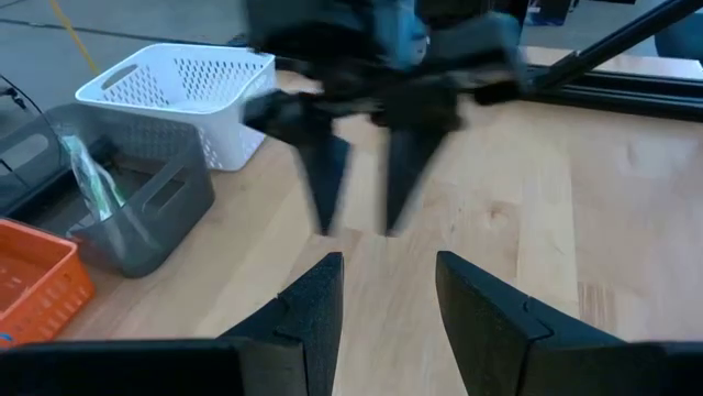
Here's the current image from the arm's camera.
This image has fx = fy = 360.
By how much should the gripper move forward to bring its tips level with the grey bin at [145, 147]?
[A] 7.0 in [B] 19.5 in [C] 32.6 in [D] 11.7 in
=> D
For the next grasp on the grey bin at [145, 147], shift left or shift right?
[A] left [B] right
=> A
